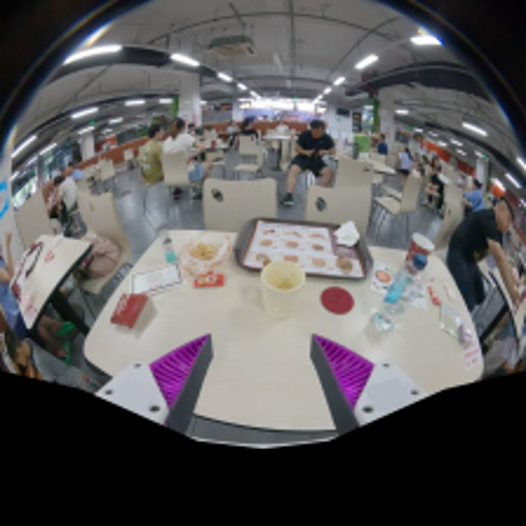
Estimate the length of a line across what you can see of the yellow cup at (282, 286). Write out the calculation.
True size ≈ 11.6 cm
Endpoints: (282, 264), (282, 315)
Apparent size = 315 - 264 = 51 px
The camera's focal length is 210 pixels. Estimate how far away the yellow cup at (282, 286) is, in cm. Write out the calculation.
Distance from the camera = focal length × true size / apparent size = 210 × 11.6 / 51 = 47.8 cm
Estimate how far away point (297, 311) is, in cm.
47.8
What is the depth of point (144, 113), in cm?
495.4
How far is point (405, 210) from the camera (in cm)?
167.8
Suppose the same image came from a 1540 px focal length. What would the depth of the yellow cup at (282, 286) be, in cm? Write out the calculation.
Distance from the camera = focal length × true size / apparent size = 1540 × 11.6 / 51 = 350.3 cm
